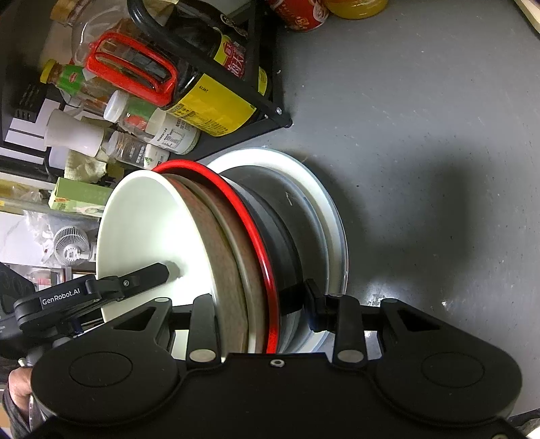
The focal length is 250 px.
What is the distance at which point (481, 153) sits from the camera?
0.14 metres

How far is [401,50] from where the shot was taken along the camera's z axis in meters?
0.18

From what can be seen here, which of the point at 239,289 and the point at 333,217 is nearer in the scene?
the point at 239,289

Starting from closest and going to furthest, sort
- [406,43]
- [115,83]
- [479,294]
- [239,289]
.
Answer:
[239,289] → [479,294] → [115,83] → [406,43]

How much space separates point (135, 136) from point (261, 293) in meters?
0.29

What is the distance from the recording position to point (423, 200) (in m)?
0.17

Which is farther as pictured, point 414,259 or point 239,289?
point 414,259

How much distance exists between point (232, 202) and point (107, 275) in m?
0.13

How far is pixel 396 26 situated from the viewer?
0.608 feet

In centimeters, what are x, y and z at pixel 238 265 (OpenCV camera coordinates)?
(-1.5, 1.7, 10.1)

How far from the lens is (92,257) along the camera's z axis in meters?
1.01

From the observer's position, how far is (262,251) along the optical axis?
0.11 m

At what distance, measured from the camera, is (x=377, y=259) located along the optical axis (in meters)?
0.18

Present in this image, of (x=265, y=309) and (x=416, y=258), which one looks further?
(x=416, y=258)

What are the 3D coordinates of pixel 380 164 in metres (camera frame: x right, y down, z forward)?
(0.087, -0.048, 0.190)

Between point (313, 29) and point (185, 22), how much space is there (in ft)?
0.56

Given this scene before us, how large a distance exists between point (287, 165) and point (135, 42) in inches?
6.55

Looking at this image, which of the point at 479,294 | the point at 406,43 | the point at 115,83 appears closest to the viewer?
the point at 479,294

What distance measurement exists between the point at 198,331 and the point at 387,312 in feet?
0.21

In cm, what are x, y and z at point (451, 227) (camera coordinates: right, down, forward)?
(13.1, 0.4, 15.3)

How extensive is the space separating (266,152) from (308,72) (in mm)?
130

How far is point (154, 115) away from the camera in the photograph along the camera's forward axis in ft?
0.86

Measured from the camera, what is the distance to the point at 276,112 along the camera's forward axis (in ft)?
0.73
